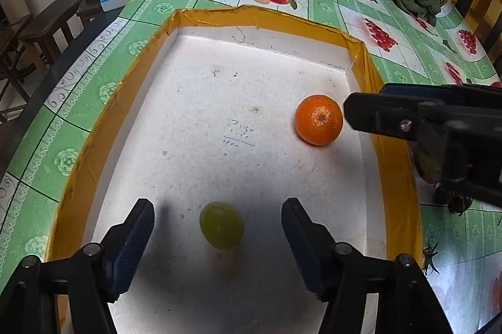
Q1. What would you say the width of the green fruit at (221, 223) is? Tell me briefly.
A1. About 0.9 inches.

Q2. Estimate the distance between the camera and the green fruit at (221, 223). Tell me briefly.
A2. I'd estimate 4.7 inches.

